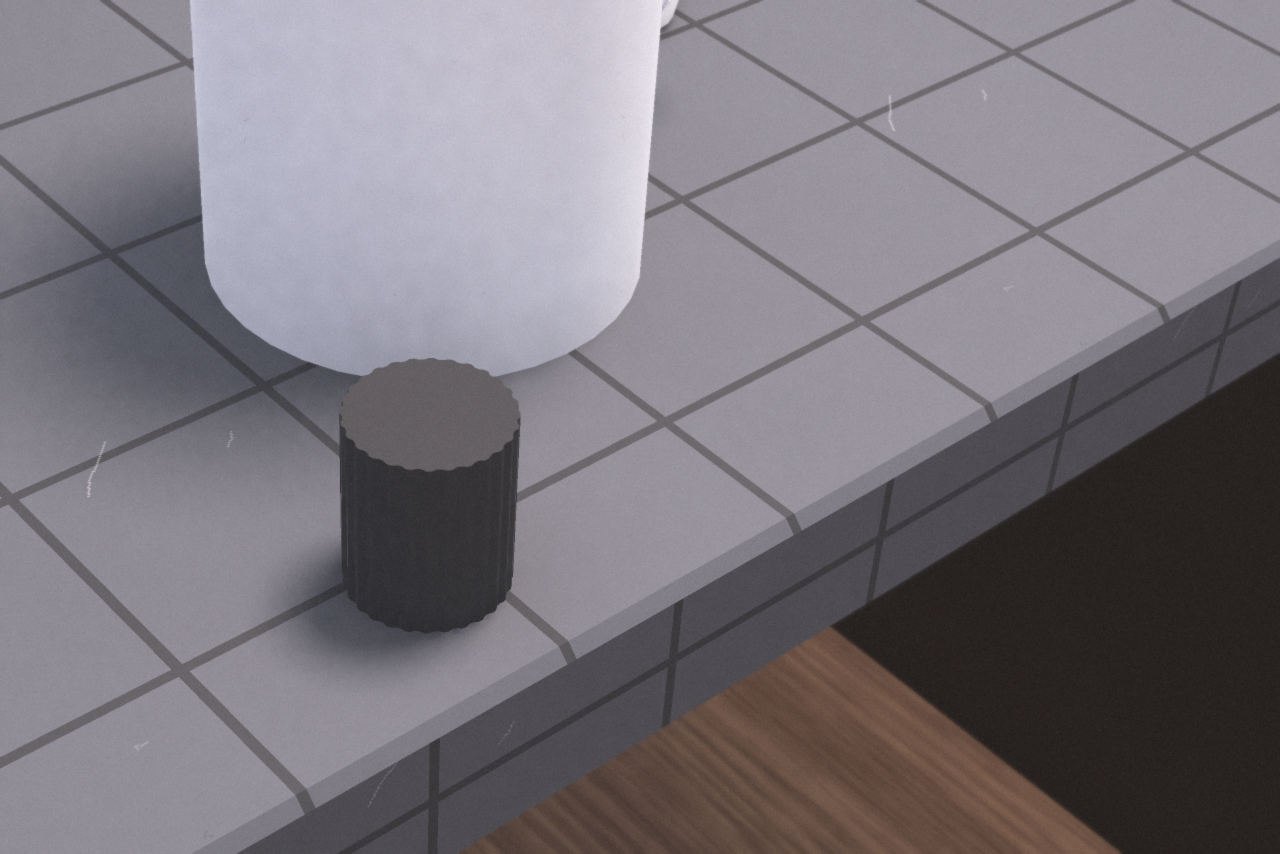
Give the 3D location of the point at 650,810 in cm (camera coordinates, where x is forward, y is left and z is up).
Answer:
(122.9, -0.5, -19.9)

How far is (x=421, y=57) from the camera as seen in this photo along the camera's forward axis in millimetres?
336

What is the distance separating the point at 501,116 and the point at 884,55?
0.14m

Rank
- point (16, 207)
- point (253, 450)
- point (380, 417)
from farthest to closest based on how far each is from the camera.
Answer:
point (16, 207) → point (253, 450) → point (380, 417)

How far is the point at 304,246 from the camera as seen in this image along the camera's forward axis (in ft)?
1.19

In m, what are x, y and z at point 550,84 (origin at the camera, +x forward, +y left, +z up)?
(0.346, 0.013, 0.050)

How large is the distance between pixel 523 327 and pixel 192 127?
9.1 cm

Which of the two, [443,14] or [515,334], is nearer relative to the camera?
[443,14]

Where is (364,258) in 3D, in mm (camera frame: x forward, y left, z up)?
(359, 42, 26)

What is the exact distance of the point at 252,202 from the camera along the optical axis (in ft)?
1.19

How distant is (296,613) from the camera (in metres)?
0.33

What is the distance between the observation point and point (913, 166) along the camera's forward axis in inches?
17.03

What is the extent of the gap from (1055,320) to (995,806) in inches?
34.81

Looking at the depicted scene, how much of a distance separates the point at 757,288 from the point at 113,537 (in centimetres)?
11.9

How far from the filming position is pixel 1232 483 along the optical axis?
1069mm

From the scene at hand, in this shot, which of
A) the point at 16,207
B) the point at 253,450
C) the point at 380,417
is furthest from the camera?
the point at 16,207

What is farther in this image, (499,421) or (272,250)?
(272,250)

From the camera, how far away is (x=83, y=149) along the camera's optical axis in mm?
418

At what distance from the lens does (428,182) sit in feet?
1.15

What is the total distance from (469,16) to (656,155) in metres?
0.10

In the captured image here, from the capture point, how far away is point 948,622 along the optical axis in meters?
1.26

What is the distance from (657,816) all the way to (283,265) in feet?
2.92

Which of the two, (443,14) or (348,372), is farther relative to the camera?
(348,372)
